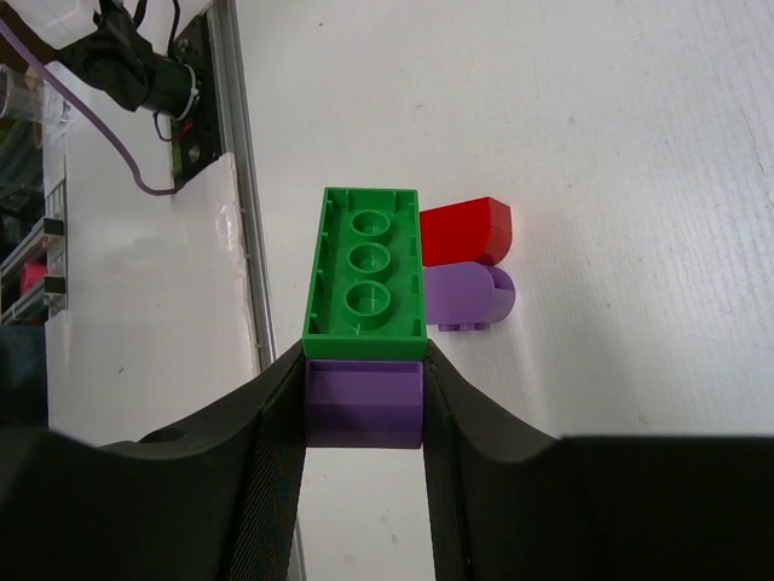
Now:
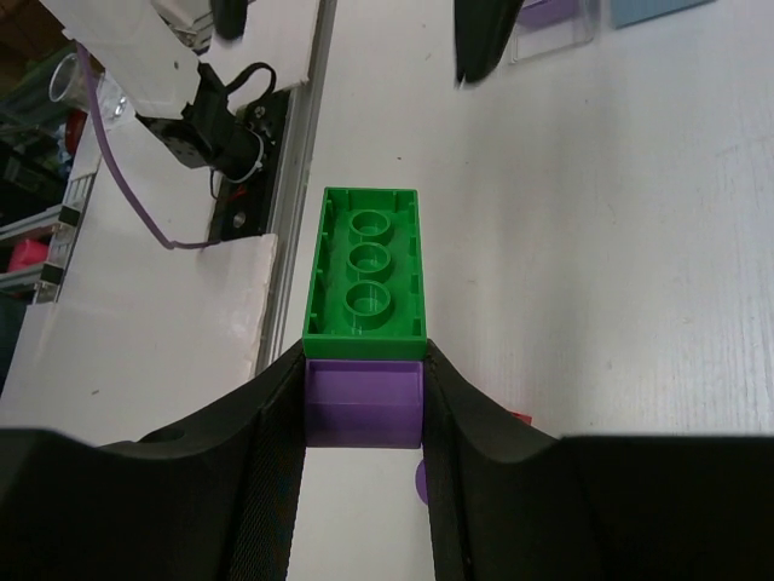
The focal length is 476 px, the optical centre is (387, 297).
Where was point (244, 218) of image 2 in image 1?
[198, 150]
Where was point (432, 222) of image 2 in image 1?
[369, 70]
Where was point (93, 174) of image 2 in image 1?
[63, 181]
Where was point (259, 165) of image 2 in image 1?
[195, 91]
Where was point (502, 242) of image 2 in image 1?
[439, 57]
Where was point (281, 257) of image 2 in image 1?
[243, 175]
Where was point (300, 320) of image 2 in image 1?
[275, 221]
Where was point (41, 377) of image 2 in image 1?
[74, 379]
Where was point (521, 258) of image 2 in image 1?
[462, 62]
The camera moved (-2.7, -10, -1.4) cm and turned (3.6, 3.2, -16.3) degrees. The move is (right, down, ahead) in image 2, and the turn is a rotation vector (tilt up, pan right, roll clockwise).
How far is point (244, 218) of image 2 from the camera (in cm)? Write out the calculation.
In image 1: (198, 150)
Lens distortion: small
With the camera's turn undone = (198, 150) rotated by (-3.6, -3.2, 16.3) degrees = (216, 129)
Shift in y = 129 − 218 = -89 px
Pixels from centre = 129 − 297 = -168 px
Depth = (focal length × move down − pixels from centre × move ahead) ÷ shift = (476 × (-10) − (-168) × (-1.4)) ÷ (-89) = (-4760 − 235.2) ÷ (-89) = -4995.2 ÷ (-89) = 56.1 cm
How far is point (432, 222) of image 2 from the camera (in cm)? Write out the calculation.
In image 1: (369, 70)
Lens distortion: small
With the camera's turn undone = (369, 70) rotated by (-3.6, -3.2, 16.3) degrees = (402, 106)
Shift in y = 106 − 222 = -116 px
Pixels from centre = 106 − 297 = -191 px
Depth = (focal length × move down − pixels from centre × move ahead) ÷ shift = (476 × (-10) − (-191) × (-1.4)) ÷ (-116) = (-4760 − 267.4) ÷ (-116) = -5027.4 ÷ (-116) = 43.3 cm
